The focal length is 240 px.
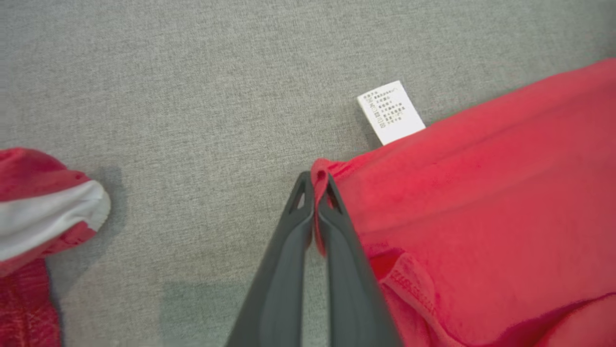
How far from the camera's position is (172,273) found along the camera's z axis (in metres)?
0.129

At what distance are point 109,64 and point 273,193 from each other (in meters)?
0.133

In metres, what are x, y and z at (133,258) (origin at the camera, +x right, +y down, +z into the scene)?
(-0.098, 0.052, 0.129)

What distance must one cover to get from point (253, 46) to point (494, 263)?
205 millimetres

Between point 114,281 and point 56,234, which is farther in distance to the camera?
point 114,281

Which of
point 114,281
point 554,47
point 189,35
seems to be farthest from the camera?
point 554,47

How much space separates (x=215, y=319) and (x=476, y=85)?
221 millimetres

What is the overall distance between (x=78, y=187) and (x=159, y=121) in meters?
0.054

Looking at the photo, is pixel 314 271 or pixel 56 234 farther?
pixel 314 271

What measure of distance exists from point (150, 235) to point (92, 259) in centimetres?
3.6

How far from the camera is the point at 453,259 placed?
141mm

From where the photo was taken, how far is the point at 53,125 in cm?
13.6

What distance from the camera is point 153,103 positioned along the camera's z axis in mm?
141

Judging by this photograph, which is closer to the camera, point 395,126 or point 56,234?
point 56,234

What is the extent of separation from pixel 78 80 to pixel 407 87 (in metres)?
0.210

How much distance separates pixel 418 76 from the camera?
0.510ft

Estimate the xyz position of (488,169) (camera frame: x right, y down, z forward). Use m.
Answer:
(0.115, 0.003, 0.147)

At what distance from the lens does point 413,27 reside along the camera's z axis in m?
0.162

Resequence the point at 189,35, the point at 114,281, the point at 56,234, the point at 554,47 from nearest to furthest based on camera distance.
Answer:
the point at 56,234 → the point at 114,281 → the point at 189,35 → the point at 554,47

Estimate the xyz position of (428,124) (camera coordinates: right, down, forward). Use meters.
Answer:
(0.077, -0.026, 0.149)

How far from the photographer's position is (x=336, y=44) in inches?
6.10

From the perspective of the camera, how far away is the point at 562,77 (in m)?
0.157

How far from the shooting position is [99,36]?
14.7 cm
